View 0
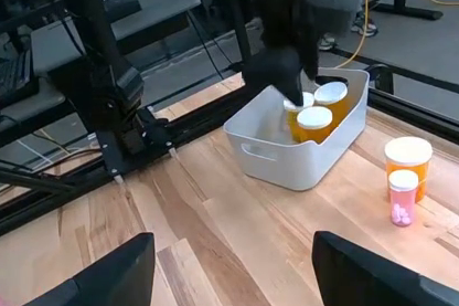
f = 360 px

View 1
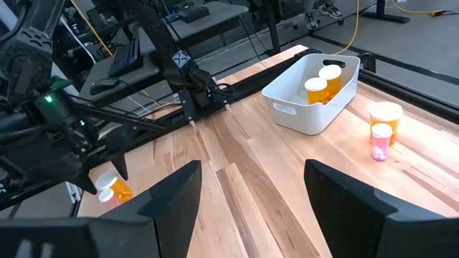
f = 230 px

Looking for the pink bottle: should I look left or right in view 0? Right.
